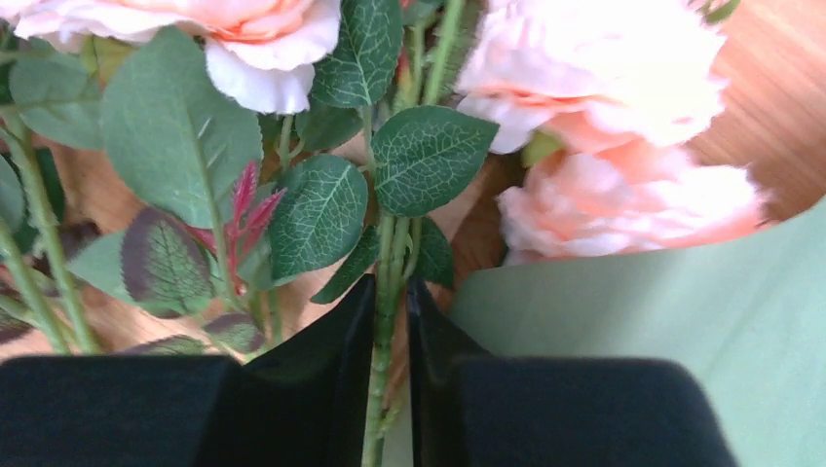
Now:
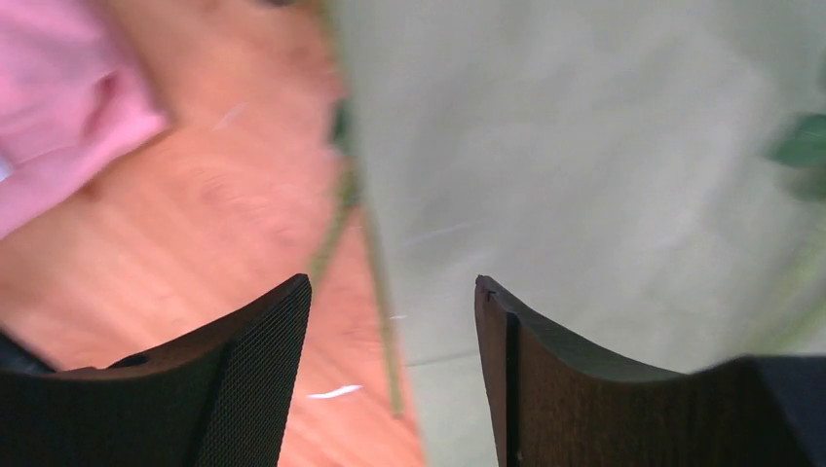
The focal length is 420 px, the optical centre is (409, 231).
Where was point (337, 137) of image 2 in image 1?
out of view
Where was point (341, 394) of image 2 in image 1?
out of view
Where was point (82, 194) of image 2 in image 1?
out of view
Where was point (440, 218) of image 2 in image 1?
out of view
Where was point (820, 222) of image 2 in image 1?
out of view
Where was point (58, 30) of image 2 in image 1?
out of view
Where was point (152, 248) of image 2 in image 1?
out of view
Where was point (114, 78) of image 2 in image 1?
out of view
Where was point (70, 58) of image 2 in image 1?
out of view
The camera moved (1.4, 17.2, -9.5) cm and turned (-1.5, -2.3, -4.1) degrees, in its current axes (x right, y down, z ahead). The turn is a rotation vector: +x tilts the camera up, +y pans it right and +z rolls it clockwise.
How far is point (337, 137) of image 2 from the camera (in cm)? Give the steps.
Same point in image 1: out of view, so can't triangulate
Depth ≈ 26.4 cm
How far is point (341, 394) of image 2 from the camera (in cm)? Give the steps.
Same point in image 1: out of view, so can't triangulate
Depth ≈ 29.0 cm
